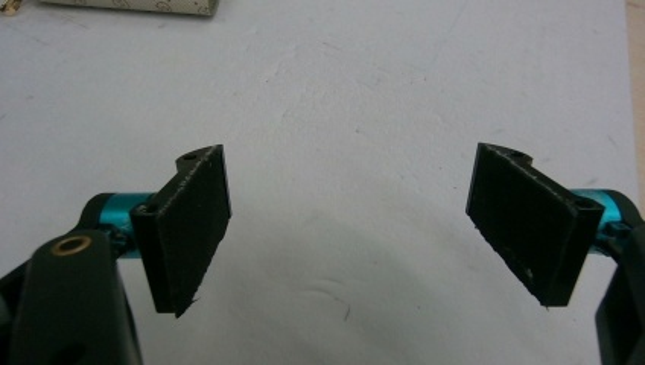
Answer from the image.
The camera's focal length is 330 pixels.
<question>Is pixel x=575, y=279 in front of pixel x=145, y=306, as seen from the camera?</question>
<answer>Yes</answer>
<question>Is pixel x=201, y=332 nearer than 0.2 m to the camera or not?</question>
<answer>Yes</answer>
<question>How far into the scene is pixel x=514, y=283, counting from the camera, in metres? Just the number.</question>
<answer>0.125</answer>
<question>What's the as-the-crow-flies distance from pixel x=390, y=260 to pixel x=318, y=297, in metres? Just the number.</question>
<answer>0.031</answer>
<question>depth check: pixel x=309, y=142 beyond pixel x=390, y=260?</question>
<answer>Yes</answer>
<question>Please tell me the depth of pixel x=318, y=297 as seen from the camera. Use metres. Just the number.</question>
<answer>0.115</answer>
